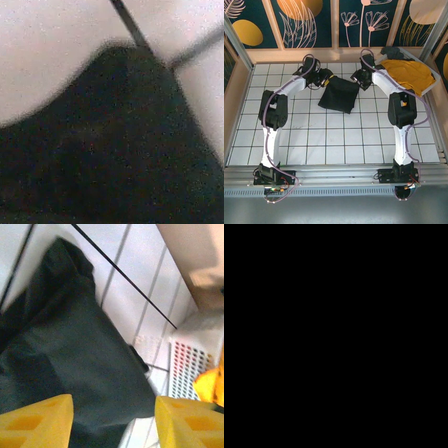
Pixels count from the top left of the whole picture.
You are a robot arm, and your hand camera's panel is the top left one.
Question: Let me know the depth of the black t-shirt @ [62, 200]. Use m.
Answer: 0.169 meters, roughly.

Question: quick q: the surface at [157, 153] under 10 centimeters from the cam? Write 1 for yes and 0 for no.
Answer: 0

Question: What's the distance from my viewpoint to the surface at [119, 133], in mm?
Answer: 152 millimeters or so.

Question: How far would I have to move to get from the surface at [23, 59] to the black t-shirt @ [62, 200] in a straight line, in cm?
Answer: I get 6.5 centimeters.

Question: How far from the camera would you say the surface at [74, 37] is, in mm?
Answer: Its depth is about 173 millimeters.

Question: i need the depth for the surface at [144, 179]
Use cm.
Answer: About 15.1 centimeters from the camera.

